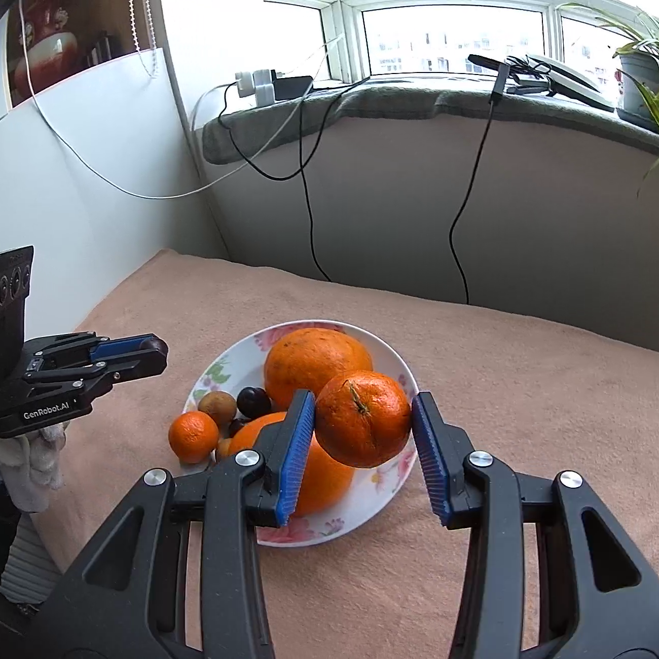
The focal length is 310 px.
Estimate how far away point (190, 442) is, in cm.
16.5
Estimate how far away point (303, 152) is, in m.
0.40
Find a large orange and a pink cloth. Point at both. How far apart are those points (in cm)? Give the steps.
Large orange: pixel (311, 355), depth ≈ 18.0 cm
Pink cloth: pixel (550, 397), depth ≈ 21.0 cm
Difference across the image ≈ 18.5 cm
Depth difference = 21.0 - 18.0 = 3.0 cm
Total distance = sqrt(difference across the image^2 + depth difference^2) = sqrt(18.5^2 + 3.0^2) = 18.7 cm
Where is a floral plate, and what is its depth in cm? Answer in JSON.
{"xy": [238, 369], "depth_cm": 24.7}
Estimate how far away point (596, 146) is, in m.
0.23
